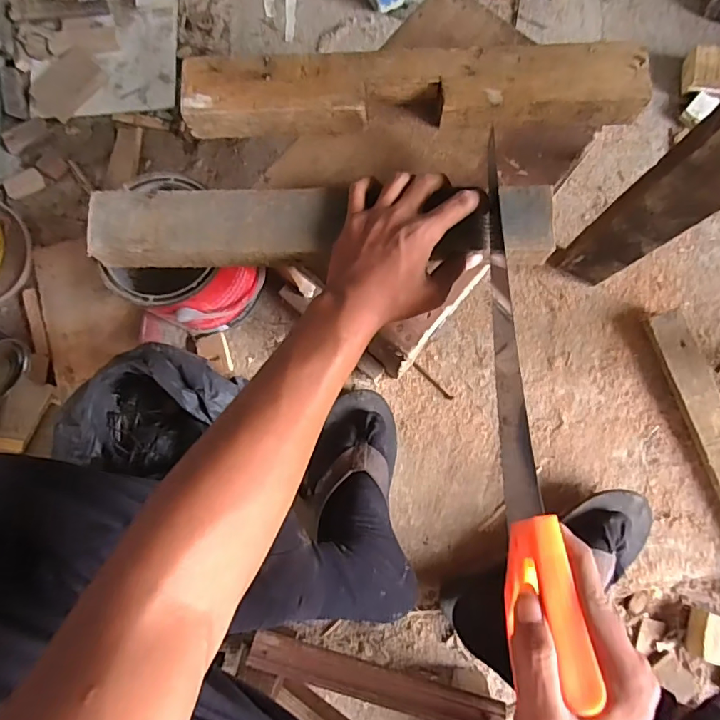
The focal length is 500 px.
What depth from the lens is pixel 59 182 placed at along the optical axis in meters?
0.726

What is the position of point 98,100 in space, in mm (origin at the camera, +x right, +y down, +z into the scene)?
(-388, -384, 741)

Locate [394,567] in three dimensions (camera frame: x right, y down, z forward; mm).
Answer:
(38, 227, 549)

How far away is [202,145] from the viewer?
73.0cm

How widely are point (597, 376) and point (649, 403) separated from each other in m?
0.073

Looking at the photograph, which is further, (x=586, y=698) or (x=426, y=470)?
(x=426, y=470)

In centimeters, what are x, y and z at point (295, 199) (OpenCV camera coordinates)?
(-5.7, -14.2, 44.2)

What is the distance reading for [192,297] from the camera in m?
0.543

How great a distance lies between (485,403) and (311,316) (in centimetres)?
35.7

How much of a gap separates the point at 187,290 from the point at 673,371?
1.964 feet

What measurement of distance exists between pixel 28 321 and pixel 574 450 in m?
0.752

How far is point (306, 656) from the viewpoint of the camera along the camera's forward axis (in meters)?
0.568

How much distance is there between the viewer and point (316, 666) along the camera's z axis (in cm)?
56.2

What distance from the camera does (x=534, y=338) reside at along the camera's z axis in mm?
668

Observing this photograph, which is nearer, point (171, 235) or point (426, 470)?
point (171, 235)

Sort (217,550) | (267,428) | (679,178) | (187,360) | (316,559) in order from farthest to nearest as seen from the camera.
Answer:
1. (187,360)
2. (316,559)
3. (679,178)
4. (267,428)
5. (217,550)

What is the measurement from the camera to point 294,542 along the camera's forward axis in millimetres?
477

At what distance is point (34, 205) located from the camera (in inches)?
28.41

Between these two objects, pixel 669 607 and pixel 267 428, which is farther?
pixel 669 607

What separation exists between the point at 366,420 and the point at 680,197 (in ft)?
1.284

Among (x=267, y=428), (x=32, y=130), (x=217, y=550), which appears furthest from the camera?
(x=32, y=130)

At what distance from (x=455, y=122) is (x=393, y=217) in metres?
0.150

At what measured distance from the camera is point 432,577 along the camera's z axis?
631 millimetres
